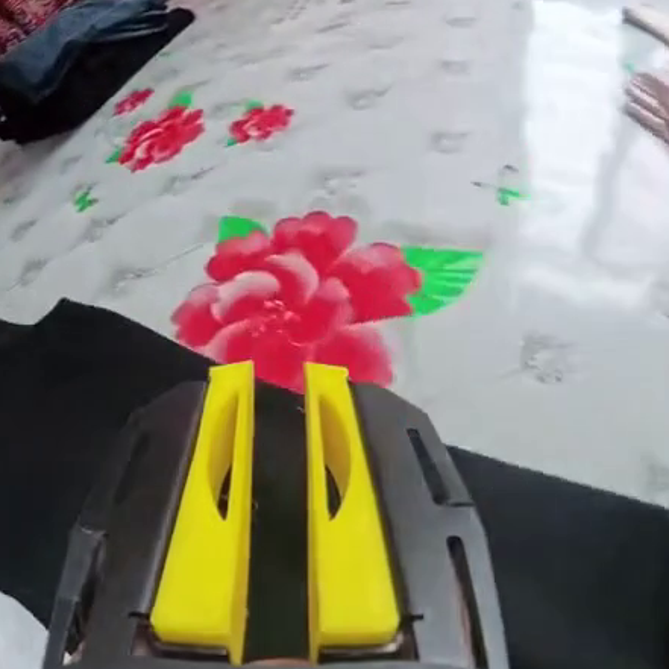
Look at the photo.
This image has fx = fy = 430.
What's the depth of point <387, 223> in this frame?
39 cm.

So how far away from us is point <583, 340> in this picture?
30 cm.

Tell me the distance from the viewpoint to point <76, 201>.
56 cm.

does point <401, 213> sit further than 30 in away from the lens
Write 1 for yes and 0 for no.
0

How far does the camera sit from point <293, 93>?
54 cm.

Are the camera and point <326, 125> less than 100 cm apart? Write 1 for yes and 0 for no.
1

